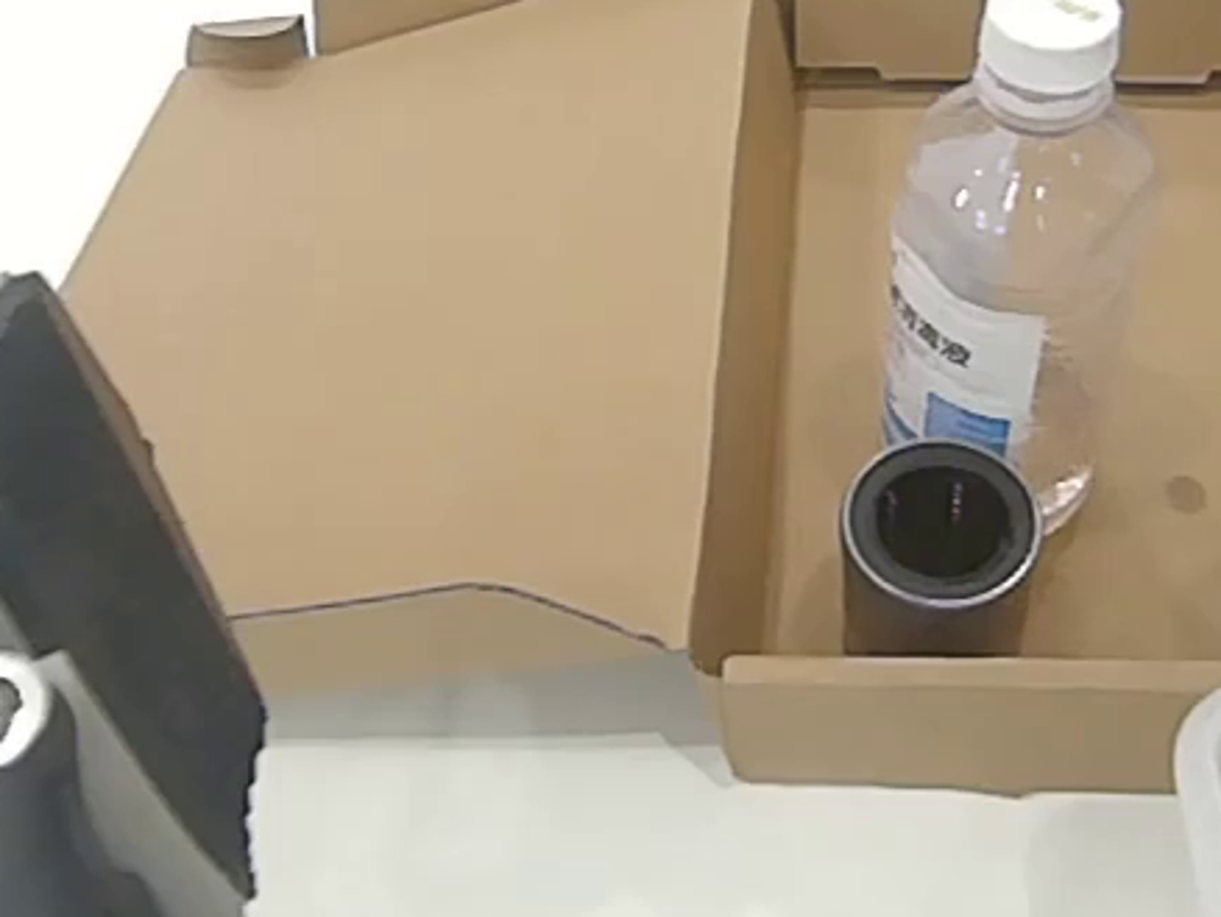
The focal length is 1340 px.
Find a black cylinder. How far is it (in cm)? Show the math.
Location: (938, 517)
Edges: (940, 441), (940, 653)
Size in the image = 653 − 441 = 212 px
Physical size ≈ 5.4 cm
Distance = focal length × physical size ÷ size in the image = 1340 × 5.4 ÷ 212 = 34.1 cm
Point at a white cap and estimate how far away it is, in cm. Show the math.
Location: (1049, 26)
Edges: (978, 39), (1119, 57)
Size in the image = √((1119 − 978)² + (57 − 39)²) = 142 px
Physical size ≈ 3.0 cm
Distance = focal length × physical size ÷ size in the image = 1340 × 3.0 ÷ 142 = 28.3 cm
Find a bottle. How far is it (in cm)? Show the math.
Location: (1024, 202)
Edges: (897, 214), (1133, 267)
Size in the image = √((1133 − 897)² + (267 − 214)²) = 242 px
Physical size ≈ 5.9 cm
Distance = focal length × physical size ÷ size in the image = 1340 × 5.9 ÷ 242 = 32.7 cm
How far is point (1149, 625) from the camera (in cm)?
38.9
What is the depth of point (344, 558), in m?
0.370
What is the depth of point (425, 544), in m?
0.365
